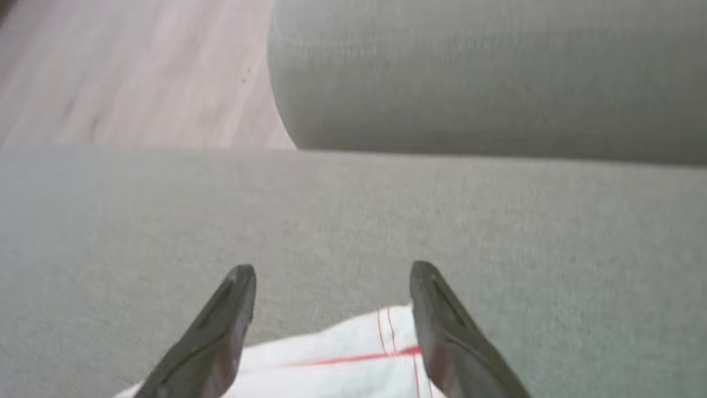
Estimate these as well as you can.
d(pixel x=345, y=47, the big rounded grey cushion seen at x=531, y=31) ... 6 inches
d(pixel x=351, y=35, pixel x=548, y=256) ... 10 inches
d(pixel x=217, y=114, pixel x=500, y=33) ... 28 inches
